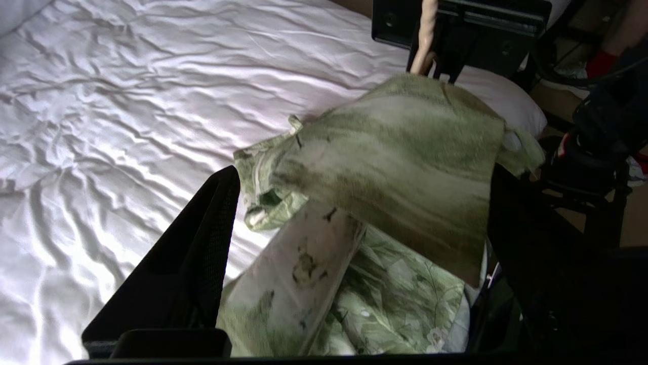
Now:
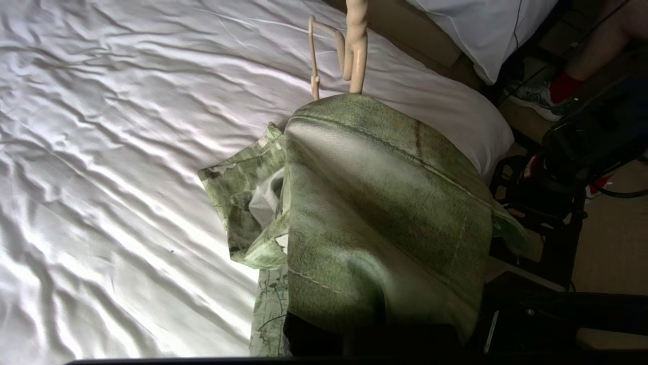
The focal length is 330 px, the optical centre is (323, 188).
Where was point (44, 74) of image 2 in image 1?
[104, 99]
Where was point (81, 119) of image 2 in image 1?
[136, 136]
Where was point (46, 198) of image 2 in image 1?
[114, 206]
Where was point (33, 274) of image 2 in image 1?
[108, 271]
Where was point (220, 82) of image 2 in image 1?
[254, 92]
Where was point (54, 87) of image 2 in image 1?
[114, 109]
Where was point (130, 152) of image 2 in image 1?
[179, 161]
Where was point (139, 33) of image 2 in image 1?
[180, 55]
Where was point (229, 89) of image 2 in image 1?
[262, 97]
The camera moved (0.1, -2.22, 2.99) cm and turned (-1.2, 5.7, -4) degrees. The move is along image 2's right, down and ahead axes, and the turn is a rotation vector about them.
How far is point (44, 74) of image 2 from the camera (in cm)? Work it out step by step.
Match in image 1: (104, 99)
Lens distortion: small
Corrected for the turn = (104, 99) rotated by (1.2, -5.7, 4) degrees = (59, 67)
Parallax in x = 59 − 44 = 15 px
Pixels from centre = 59 − 323 = -264 px
Depth = (focal length × move right − pixels from centre × move ahead) / parallax = (330 × 0.1 − (-264) × 2.99) / 15 = (33 − (-789.36)) / 15 = 822.36 / 15 = 54.8 cm
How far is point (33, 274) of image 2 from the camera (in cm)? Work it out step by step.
Match in image 1: (108, 271)
Lens distortion: small
Corrected for the turn = (108, 271) rotated by (1.2, -5.7, 4) degrees = (53, 252)
Parallax in y = 252 − 274 = -22 px
Pixels from centre = 252 − 188 = 64 px
Depth = (focal length × move down − pixels from centre × move ahead) / parallax = (330 × (-2.22) − 64 × 2.99) / (-22) = (-732.6 − 191.36) / (-22) = -923.96 / (-22) = 42.0 cm
